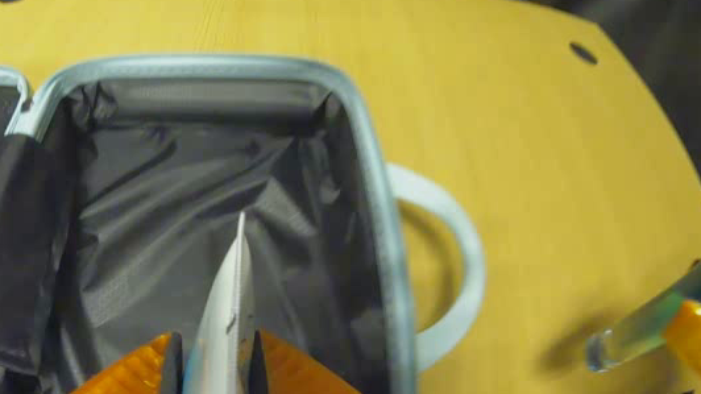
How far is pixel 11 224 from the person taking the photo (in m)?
0.170

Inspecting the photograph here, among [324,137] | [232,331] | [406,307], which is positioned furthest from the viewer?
[324,137]

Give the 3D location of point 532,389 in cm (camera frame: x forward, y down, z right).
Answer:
(28.1, 16.9, 15.8)

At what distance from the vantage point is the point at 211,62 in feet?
0.878

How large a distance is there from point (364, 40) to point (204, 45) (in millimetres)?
177

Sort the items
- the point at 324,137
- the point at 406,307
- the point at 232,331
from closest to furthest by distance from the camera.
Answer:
1. the point at 232,331
2. the point at 406,307
3. the point at 324,137

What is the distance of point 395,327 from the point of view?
8.23 inches

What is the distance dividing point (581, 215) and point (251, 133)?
33.7 centimetres

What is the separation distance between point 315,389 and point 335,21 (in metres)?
0.448

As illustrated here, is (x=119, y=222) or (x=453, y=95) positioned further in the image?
(x=453, y=95)

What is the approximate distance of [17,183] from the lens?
0.179 meters

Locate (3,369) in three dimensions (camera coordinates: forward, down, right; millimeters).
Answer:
(143, 108, -165)

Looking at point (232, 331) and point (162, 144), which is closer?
point (232, 331)

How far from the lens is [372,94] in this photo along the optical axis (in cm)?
39.7

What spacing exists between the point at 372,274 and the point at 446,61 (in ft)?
1.094

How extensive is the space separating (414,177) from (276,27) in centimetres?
26.0

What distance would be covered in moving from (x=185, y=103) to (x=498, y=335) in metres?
0.310

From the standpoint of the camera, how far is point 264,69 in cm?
27.9

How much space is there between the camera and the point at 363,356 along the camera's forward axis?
225 millimetres

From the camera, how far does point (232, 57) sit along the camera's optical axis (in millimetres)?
272

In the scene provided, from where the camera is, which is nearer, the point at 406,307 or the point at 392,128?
the point at 406,307

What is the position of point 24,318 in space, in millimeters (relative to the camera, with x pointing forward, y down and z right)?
(162, 78, -162)

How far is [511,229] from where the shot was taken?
1.157 ft
